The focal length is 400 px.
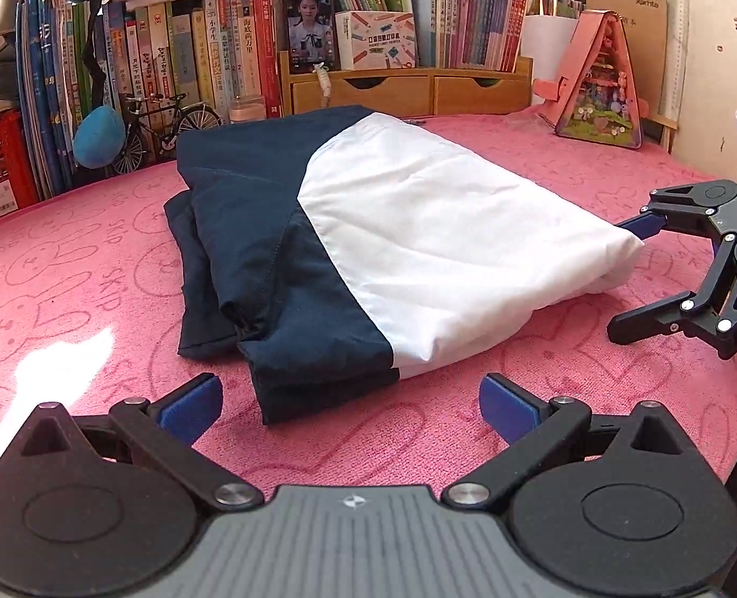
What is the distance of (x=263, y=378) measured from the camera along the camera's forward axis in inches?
5.40

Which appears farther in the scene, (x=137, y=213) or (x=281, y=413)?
(x=137, y=213)

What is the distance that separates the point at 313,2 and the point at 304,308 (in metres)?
0.553

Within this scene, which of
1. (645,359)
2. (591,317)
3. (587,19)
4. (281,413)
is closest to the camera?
(281,413)

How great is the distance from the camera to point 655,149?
0.590 metres

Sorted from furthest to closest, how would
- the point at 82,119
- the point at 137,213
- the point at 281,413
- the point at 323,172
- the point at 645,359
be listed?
the point at 82,119 > the point at 137,213 > the point at 323,172 > the point at 645,359 > the point at 281,413

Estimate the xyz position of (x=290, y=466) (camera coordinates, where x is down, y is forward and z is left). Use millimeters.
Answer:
(63, 139, 29)

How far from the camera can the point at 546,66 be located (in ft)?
2.047

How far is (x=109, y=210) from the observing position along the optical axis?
33.7 centimetres

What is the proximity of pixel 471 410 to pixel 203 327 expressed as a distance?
125 millimetres

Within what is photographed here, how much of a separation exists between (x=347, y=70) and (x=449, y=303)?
0.497 meters

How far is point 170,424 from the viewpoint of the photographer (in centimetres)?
9.5

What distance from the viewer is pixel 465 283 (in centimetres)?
17.9

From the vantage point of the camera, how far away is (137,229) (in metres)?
0.301

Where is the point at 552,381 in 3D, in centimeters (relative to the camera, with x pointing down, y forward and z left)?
(4.0, 17.1, -8.7)

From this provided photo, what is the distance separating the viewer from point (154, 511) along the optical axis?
0.050 metres

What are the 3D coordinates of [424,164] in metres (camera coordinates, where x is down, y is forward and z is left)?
(-0.089, 0.251, -0.038)

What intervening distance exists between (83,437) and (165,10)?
22.02 inches

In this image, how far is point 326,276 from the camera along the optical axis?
17.5cm

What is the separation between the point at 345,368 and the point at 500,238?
113 millimetres

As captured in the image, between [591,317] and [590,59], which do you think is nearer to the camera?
[591,317]

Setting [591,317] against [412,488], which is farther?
[591,317]

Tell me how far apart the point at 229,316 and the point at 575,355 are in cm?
16.7
